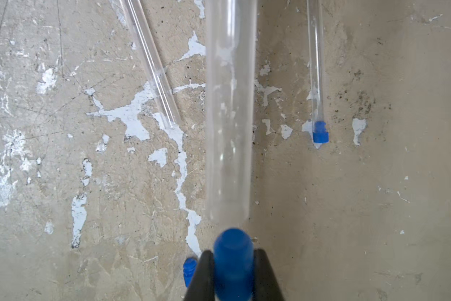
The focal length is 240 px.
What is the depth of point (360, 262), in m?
0.311
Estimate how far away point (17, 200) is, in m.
0.183
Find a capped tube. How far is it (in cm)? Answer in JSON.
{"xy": [316, 53], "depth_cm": 25.5}
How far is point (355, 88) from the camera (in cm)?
27.8
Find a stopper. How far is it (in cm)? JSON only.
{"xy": [232, 271], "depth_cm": 7.9}
